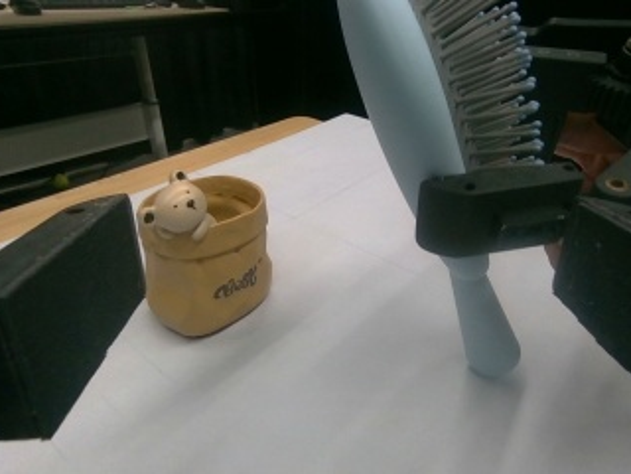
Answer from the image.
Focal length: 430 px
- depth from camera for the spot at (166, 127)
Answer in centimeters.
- About 218.0 centimeters
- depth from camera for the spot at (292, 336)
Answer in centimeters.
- About 27.6 centimeters
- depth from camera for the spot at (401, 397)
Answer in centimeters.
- About 23.7 centimeters
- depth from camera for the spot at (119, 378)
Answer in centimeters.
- About 24.7 centimeters
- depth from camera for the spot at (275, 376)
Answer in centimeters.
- About 24.9 centimeters
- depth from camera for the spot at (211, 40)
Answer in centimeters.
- About 216.9 centimeters
